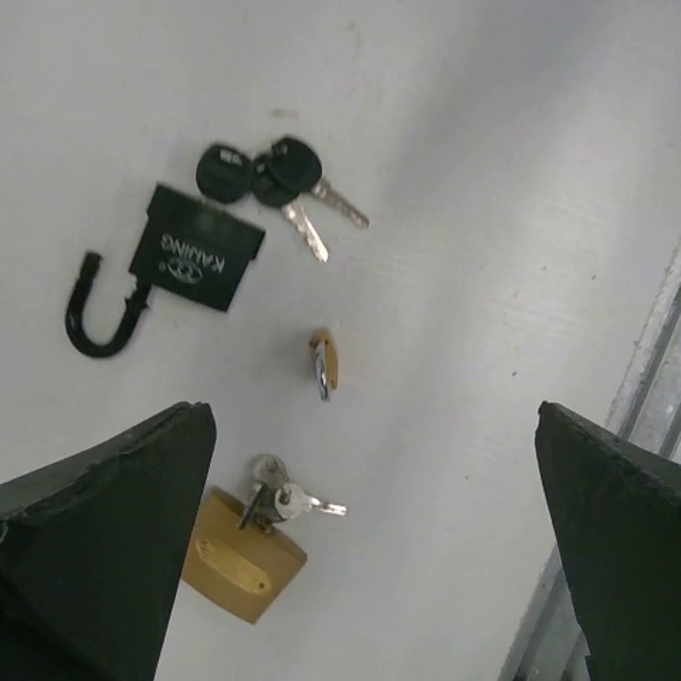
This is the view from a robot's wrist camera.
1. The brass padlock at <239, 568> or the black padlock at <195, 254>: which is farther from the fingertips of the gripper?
the brass padlock
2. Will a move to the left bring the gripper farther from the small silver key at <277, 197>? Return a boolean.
false
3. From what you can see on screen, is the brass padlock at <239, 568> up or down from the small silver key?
down
